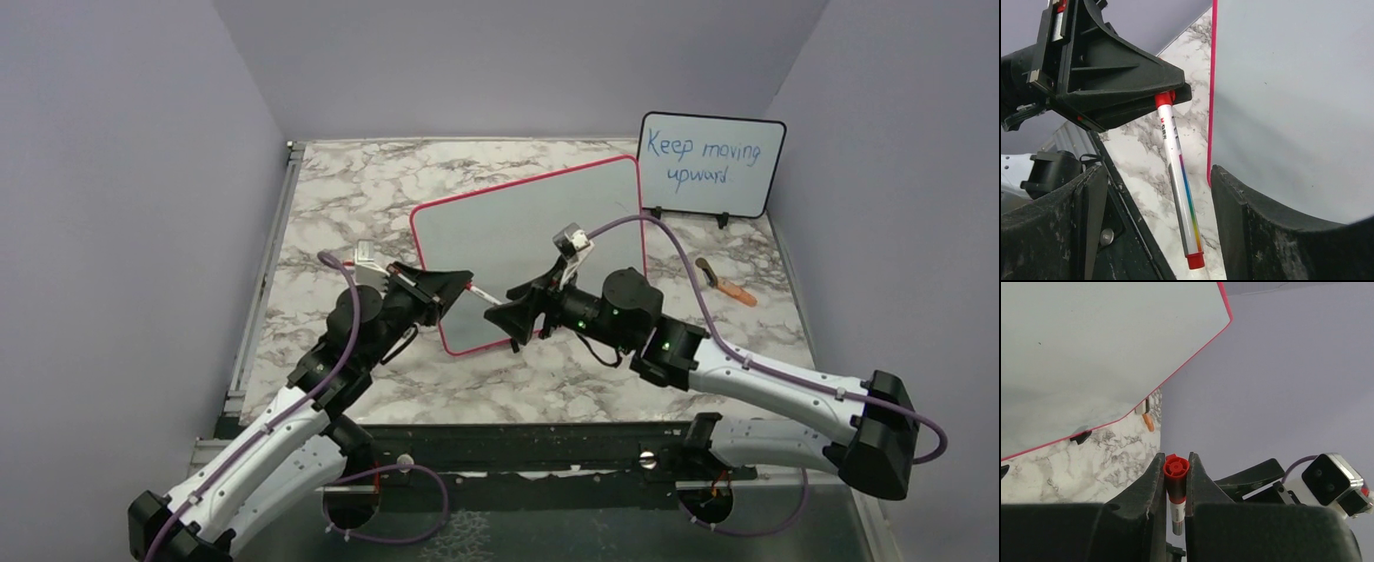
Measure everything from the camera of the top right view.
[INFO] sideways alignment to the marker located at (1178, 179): 0.012 metres to the right
